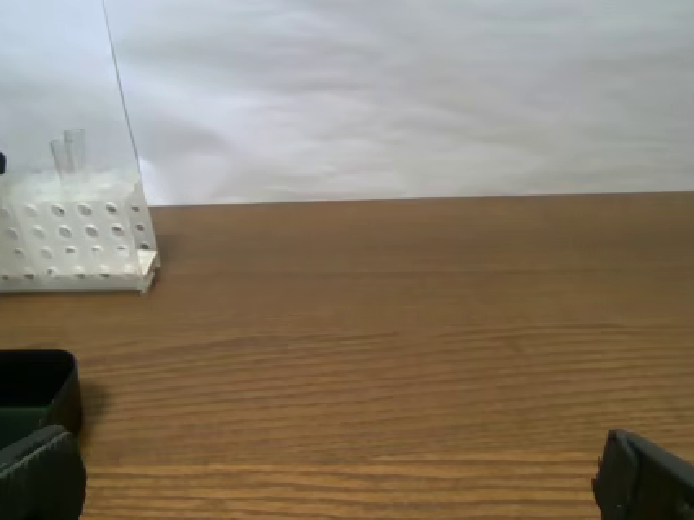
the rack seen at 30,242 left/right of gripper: Left.
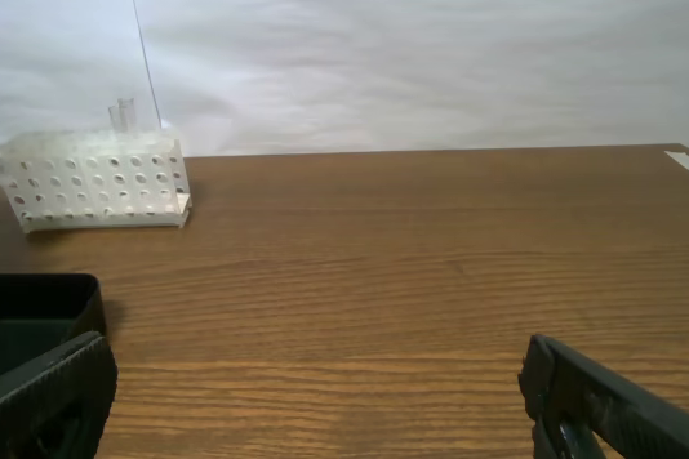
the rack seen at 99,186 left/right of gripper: Left.
